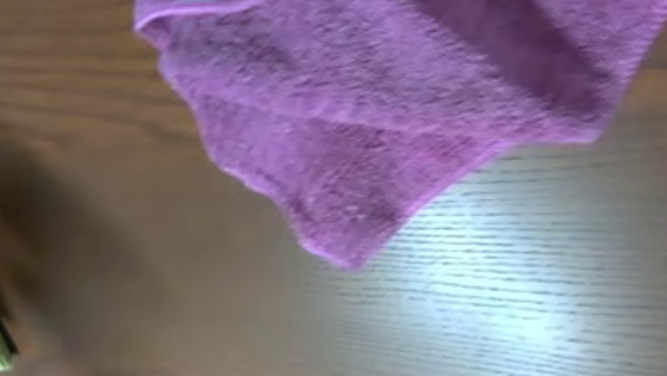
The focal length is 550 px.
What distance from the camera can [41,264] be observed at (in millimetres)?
437

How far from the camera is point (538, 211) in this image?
9.35 inches

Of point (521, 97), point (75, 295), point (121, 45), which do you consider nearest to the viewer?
point (521, 97)

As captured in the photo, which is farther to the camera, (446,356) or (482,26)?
(446,356)

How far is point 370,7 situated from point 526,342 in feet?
0.58

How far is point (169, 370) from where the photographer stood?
417mm

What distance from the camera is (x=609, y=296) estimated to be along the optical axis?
23.6 centimetres

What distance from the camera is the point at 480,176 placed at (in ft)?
0.80

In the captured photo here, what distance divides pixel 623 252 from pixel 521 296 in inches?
2.07

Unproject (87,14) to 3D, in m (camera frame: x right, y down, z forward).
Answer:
(-0.130, -0.092, 0.314)

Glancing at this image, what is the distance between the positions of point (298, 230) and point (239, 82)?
3.79 inches

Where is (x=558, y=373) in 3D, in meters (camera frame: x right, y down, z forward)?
(0.114, 0.094, 0.264)

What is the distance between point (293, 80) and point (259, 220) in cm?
12.6

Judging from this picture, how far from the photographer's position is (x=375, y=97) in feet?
0.65

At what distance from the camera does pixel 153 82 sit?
1.021 ft

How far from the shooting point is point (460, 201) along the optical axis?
0.830 ft

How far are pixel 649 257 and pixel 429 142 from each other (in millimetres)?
106

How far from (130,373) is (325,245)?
24.9 cm

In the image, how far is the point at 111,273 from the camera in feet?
1.31

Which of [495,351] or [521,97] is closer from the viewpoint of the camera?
[521,97]

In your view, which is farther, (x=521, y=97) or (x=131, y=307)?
(x=131, y=307)

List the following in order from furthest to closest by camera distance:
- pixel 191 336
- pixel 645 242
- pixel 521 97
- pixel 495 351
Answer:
pixel 191 336 → pixel 495 351 → pixel 645 242 → pixel 521 97

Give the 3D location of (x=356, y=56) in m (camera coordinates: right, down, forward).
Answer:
(0.009, -0.046, 0.197)
